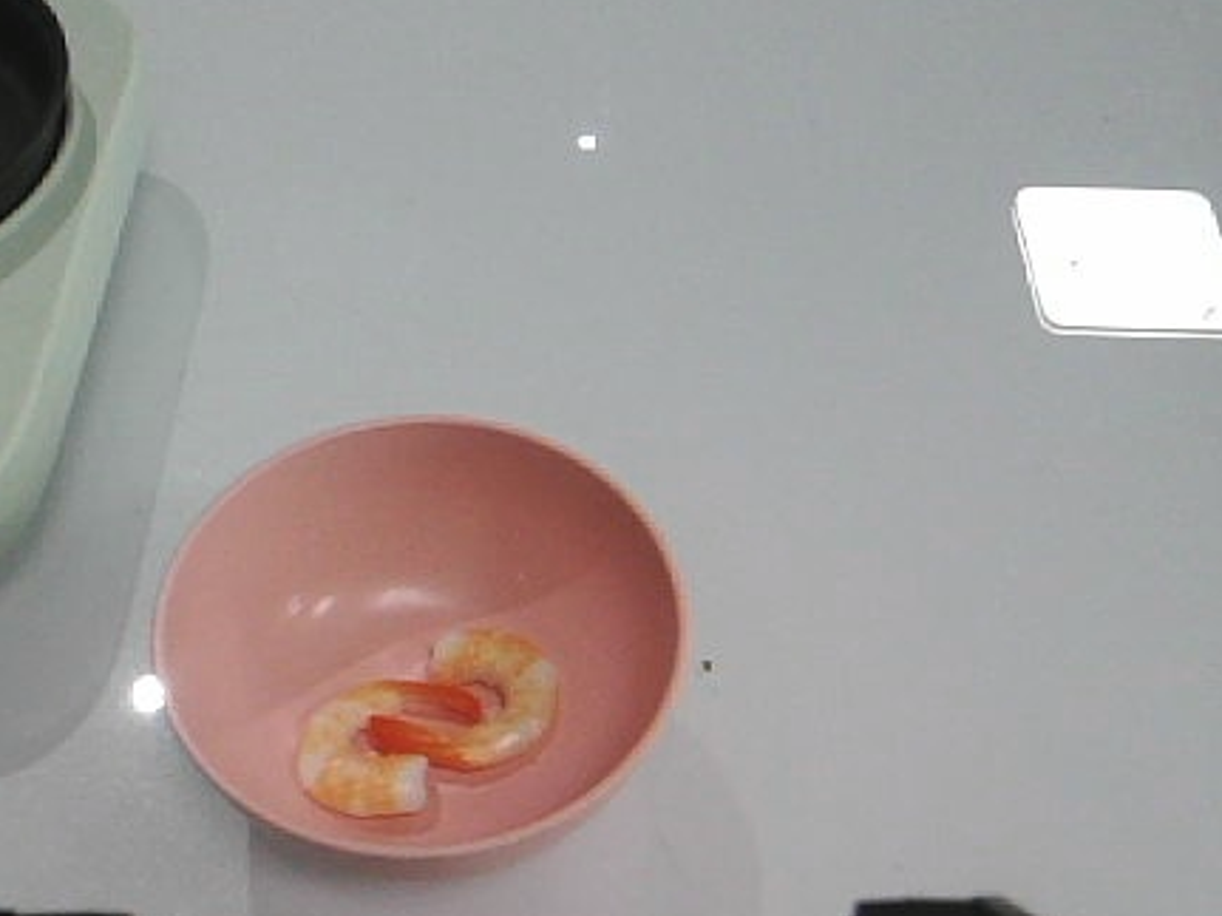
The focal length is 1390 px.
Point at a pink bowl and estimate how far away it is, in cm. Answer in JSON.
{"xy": [389, 534], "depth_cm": 40.6}
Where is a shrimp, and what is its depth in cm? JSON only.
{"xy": [503, 662], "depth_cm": 40.1}
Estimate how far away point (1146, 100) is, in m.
0.566
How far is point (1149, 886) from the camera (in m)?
0.377
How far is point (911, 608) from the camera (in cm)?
42.8
